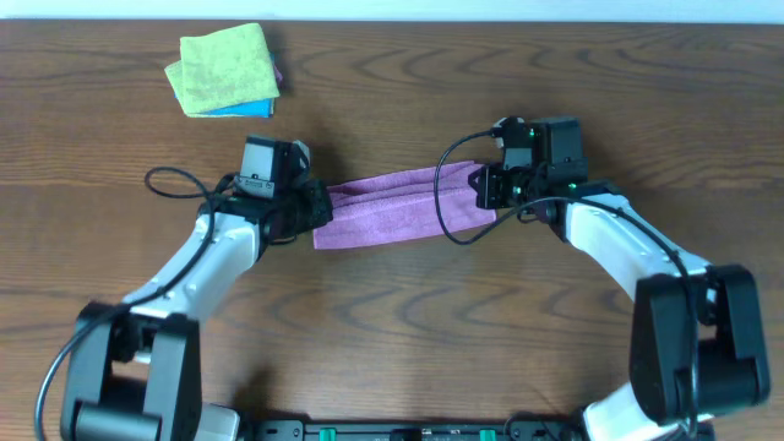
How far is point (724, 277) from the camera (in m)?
0.460
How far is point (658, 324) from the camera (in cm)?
45.1
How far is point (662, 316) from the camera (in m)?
0.451
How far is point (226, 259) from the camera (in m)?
0.550
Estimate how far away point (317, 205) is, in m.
0.787
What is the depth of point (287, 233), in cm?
81.1
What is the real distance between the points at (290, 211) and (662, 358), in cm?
47.5
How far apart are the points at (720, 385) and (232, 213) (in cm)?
49.1
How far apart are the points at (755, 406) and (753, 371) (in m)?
0.034
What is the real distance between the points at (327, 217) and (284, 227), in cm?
6.5
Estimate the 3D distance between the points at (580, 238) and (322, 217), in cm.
34.7
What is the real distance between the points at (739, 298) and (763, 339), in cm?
4.0
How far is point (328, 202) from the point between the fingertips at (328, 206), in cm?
1.2
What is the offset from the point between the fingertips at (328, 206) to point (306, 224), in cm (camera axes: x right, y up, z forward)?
-2.1, -2.9, -9.6
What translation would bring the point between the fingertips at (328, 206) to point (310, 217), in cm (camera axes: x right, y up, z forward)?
-1.5, -1.8, -10.0
